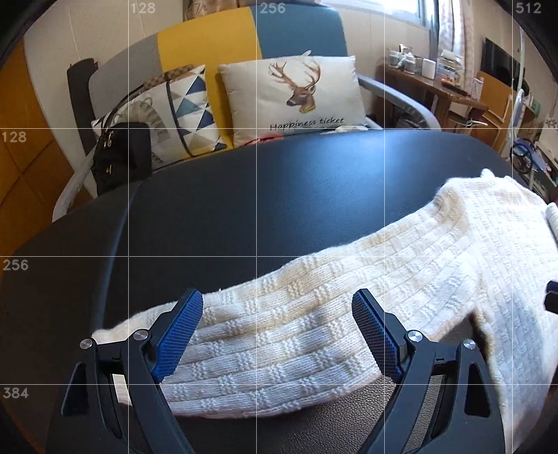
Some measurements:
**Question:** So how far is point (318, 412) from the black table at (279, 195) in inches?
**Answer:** Roughly 9.2 in

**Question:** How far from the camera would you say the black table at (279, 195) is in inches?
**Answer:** Roughly 10.3 in

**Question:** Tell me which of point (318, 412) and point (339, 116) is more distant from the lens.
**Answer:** Point (339, 116)

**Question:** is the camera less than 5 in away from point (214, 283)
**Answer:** No

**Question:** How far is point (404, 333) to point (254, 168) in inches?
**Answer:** Roughly 11.1 in

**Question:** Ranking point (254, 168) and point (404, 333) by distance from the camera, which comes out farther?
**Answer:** Point (254, 168)

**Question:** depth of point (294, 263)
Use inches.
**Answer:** Roughly 7.6 in

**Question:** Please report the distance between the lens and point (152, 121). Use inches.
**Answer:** Roughly 22.7 in

